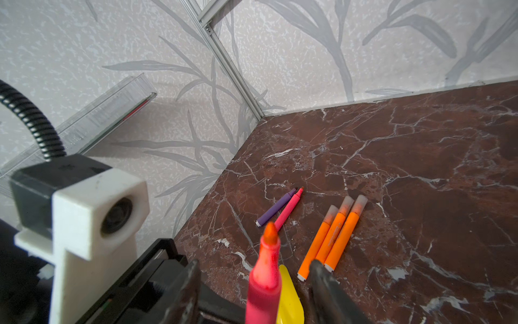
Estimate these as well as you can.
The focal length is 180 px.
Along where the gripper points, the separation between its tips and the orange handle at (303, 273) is 12.5 centimetres.
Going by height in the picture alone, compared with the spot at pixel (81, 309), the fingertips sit higher.
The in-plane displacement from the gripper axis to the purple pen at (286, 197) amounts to 8.3 centimetres right and 16.5 centimetres down.
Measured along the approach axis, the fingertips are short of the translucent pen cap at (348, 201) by 20.0 centimetres.
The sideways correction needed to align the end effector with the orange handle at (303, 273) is 8.5 centimetres right.
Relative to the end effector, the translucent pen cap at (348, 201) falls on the right.
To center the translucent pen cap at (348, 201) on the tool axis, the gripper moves 17.6 centimetres right and 11.8 centimetres down.
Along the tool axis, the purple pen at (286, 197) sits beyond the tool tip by 27.7 centimetres.
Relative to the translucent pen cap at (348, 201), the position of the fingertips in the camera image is lower.
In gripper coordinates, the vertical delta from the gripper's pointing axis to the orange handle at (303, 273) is 19.4 centimetres down.
